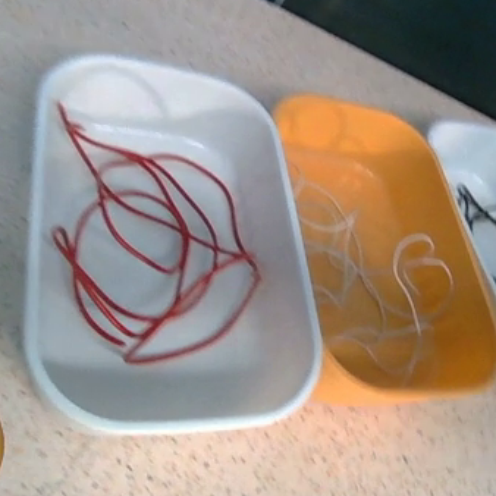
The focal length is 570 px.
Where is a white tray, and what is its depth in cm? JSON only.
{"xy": [144, 107], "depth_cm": 41.9}
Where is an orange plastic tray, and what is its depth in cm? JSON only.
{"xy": [376, 166], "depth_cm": 52.9}
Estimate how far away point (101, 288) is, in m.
0.36
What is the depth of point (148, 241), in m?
0.39
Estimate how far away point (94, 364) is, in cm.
33.4
